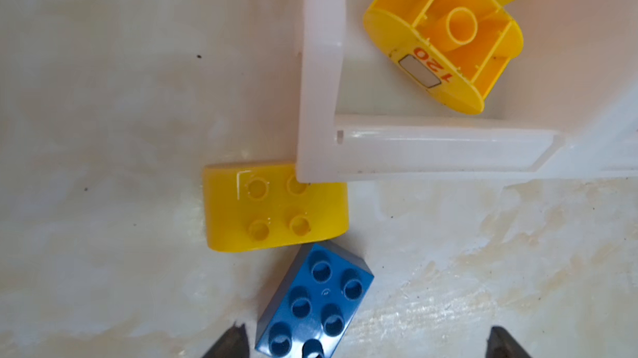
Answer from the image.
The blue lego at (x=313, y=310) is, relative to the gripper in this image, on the left.
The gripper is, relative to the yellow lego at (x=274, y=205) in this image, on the right.
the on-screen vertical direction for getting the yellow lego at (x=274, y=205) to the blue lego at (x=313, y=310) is down
